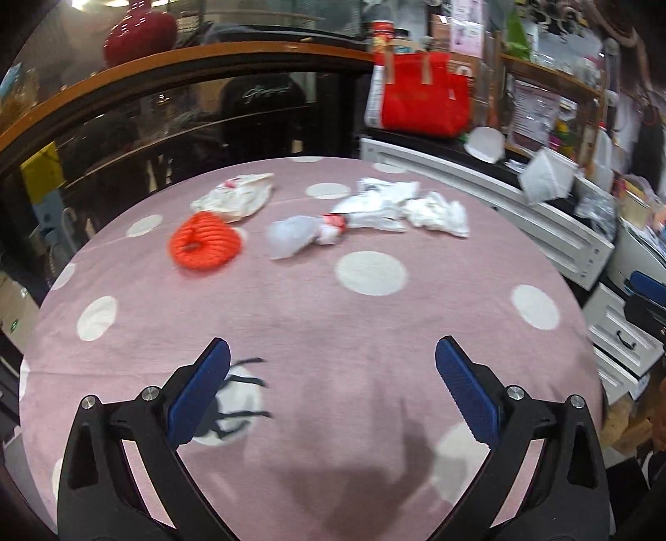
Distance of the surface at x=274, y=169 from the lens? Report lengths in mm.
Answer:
497 mm
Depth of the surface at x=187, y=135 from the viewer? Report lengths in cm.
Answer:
90.9 cm
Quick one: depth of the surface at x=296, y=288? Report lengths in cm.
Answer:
23.9 cm
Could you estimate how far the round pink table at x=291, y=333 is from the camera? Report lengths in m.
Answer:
0.200 m
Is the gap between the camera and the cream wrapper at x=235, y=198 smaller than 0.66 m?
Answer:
yes
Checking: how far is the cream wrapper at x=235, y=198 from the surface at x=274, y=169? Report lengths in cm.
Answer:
20.0 cm
